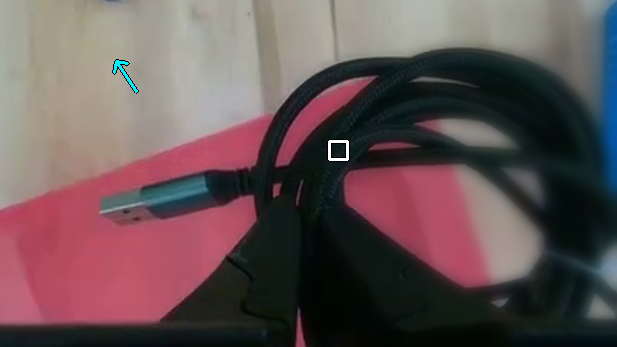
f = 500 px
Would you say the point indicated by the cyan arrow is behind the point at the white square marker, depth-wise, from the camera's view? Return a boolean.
true
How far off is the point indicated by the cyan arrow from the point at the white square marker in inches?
about 8.5 in
